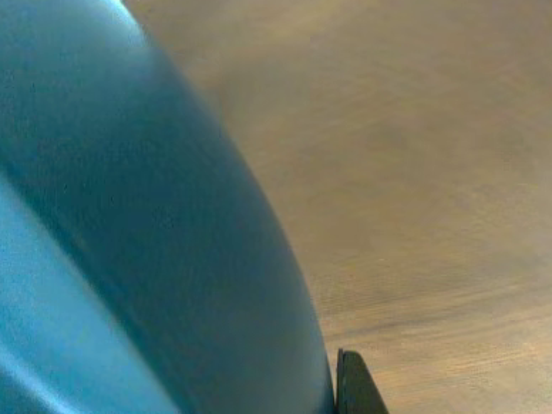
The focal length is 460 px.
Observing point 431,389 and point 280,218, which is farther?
point 280,218

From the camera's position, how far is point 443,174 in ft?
1.130

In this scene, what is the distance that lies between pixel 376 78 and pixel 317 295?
18.5 cm

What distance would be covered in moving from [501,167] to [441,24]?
12.3 cm

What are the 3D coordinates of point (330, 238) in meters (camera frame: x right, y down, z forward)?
(0.046, 0.026, 0.380)

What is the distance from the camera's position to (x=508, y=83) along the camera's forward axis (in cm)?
33.0

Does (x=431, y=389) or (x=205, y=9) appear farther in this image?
(x=205, y=9)

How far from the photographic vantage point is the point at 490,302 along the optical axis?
12.63 inches

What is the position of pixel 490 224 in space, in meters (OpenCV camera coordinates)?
(0.156, 0.012, 0.326)

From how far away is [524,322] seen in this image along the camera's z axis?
1.015ft

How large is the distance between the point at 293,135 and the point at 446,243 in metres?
0.158

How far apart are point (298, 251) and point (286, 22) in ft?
0.682

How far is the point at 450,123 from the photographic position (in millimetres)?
346

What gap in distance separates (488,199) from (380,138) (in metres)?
0.096

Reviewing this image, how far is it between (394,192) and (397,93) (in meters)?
0.081

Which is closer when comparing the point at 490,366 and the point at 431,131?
the point at 490,366

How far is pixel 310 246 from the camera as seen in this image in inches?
15.25

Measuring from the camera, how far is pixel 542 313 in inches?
12.00

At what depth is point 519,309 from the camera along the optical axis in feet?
1.021

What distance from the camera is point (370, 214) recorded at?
367mm

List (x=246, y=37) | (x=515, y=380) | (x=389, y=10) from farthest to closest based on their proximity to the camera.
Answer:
1. (x=246, y=37)
2. (x=389, y=10)
3. (x=515, y=380)

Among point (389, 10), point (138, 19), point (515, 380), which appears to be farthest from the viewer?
point (138, 19)

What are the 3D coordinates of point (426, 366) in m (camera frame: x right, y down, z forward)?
(0.112, 0.119, 0.336)
